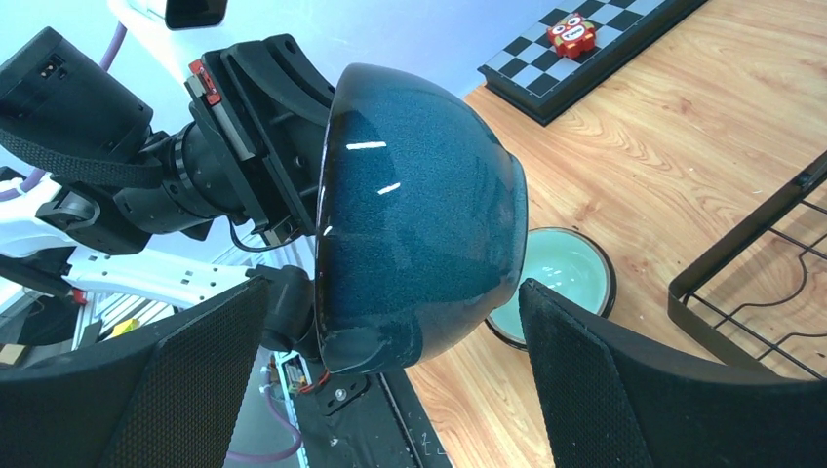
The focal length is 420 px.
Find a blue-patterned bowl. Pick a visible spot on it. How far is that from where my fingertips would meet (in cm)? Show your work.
Where the fingertips would meet: pixel (392, 286), depth ≈ 14.9 cm
Blue-patterned bowl: pixel (423, 219), depth ≈ 12.1 cm
Forward = object depth - fingertip depth = 12.1 - 14.9 = -2.8 cm
Right of the fingertips ≈ 1.0 cm
Down from the fingertips ≈ -2.3 cm
Distance = √(forward² + right² + down²) = √((-2.8)² + 1.0² + (-2.3)²) = 3.8 cm
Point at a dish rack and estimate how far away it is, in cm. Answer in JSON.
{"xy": [748, 294], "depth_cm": 37.4}
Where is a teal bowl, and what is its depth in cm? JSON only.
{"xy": [567, 262], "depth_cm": 41.5}
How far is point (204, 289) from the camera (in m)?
0.447
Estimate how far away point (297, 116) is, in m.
0.207
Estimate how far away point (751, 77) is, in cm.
48.7
